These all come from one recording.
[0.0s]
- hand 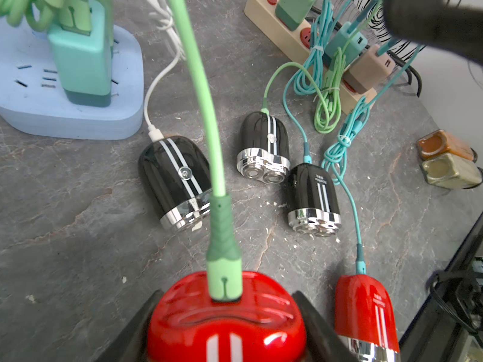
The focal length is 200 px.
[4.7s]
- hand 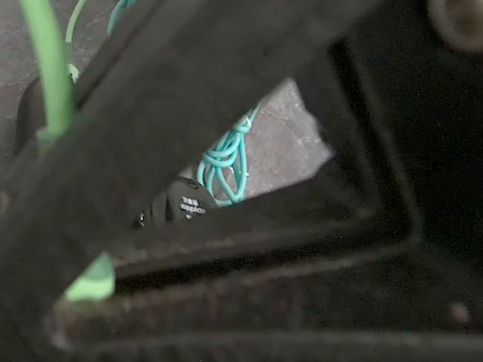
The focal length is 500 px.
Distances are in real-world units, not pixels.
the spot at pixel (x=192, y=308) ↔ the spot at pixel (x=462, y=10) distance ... 3.9 cm.
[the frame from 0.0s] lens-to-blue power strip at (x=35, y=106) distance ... 12.4 cm.
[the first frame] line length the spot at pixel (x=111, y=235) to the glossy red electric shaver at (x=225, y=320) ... 12.4 cm.
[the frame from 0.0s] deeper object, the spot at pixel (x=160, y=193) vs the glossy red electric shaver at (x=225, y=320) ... The spot at pixel (x=160, y=193).
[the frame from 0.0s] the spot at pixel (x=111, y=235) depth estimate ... 14.3 cm.
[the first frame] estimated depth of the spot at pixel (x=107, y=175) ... 15.6 cm.
